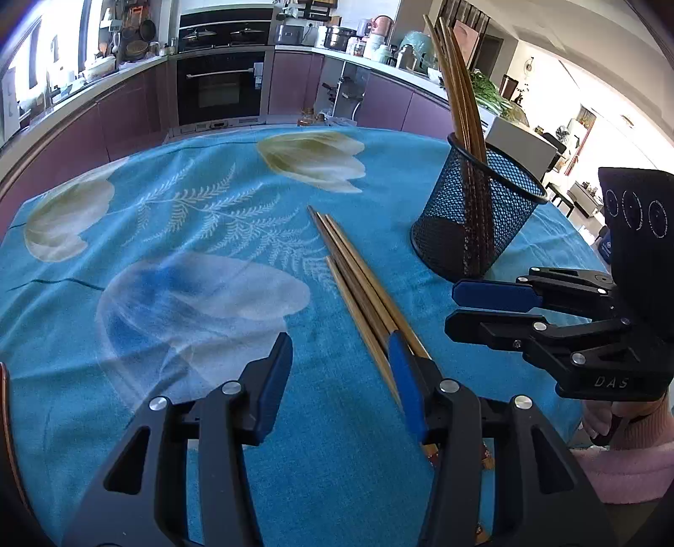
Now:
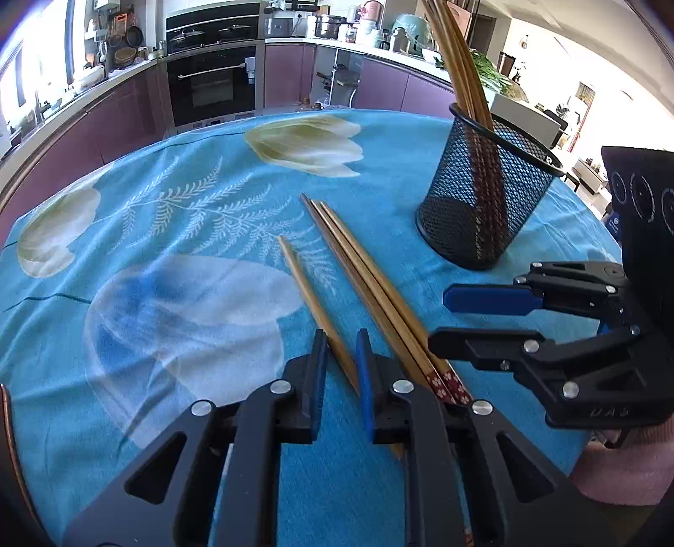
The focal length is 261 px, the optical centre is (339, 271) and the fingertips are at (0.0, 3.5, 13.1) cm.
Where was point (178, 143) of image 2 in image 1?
[193, 146]
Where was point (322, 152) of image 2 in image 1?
[328, 168]
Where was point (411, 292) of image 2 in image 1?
[403, 300]
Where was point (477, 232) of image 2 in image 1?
[465, 250]
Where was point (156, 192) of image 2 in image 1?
[172, 192]
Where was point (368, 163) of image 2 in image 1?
[370, 181]
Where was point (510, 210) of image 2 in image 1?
[497, 232]
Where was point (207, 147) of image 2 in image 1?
[220, 153]
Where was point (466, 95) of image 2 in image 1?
[464, 126]
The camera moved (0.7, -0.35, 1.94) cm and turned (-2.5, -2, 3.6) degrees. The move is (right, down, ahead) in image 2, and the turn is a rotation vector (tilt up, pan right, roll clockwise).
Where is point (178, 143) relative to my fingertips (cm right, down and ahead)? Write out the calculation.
In image 1: (193, 146)
Lens distortion: too large to triangulate
Depth ≈ 20.7 cm
Right of the camera ≈ -16.7 cm
Down from the camera ≈ -13.3 cm
Offset = (right, down, depth) - fingertips = (-16.7, -13.3, 20.7) - (0.0, 3.5, 13.1) = (-16.7, -16.8, 7.6) cm
If I closed now, would that point be between the fingertips? no
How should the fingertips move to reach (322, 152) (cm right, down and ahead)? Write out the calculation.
In image 1: (328, 168)
Lens distortion: small
Corrected for the turn = (328, 168) rotated by (2.5, 2, -3.6) degrees = (330, 155)
Parallax in x = 330 - 322 = 8 px, too small to triangulate
Depth ≈ 23.9 cm
Right of the camera ≈ -1.7 cm
Down from the camera ≈ -11.8 cm
Offset = (right, down, depth) - fingertips = (-1.7, -11.8, 23.9) - (0.0, 3.5, 13.1) = (-1.7, -15.3, 10.8) cm
If I closed now, would that point be between the fingertips? no
